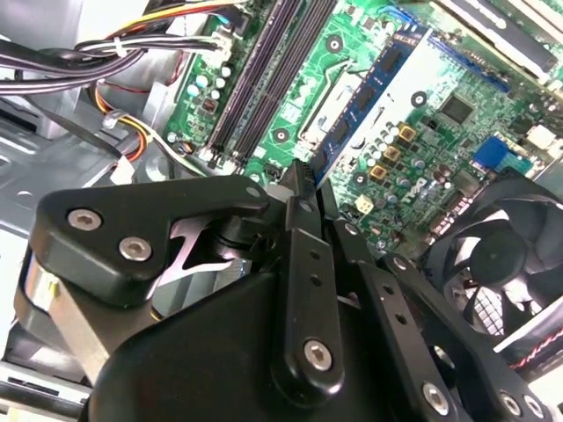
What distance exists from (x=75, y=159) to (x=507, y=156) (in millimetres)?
300

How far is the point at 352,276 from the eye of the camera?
0.102 meters

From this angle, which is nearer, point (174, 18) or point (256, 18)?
point (174, 18)

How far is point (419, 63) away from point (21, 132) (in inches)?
11.95

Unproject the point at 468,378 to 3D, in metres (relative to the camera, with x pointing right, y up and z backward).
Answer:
(0.047, -0.042, -0.086)

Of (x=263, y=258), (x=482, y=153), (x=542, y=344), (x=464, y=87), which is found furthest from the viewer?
(x=482, y=153)

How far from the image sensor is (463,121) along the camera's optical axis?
0.858ft

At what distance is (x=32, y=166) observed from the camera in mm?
178

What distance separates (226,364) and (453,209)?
0.936 ft

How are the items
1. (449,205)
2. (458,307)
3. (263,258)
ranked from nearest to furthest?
(263,258) < (458,307) < (449,205)

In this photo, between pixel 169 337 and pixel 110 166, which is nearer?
pixel 169 337

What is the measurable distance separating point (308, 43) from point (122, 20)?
0.442 ft

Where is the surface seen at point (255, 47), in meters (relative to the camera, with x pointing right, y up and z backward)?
(-0.017, 0.108, -0.233)

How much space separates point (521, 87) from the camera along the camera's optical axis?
0.697 ft

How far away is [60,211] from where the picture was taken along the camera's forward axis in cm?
7.2

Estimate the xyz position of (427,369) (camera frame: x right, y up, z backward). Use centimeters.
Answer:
(3.0, -3.3, -7.1)

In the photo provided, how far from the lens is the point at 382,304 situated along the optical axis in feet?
0.279

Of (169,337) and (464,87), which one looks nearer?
(169,337)

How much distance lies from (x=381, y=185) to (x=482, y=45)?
135 mm

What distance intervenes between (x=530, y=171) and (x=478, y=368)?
0.721 ft

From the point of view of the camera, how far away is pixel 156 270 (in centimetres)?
7.1

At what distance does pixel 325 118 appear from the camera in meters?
0.257

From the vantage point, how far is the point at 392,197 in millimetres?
288
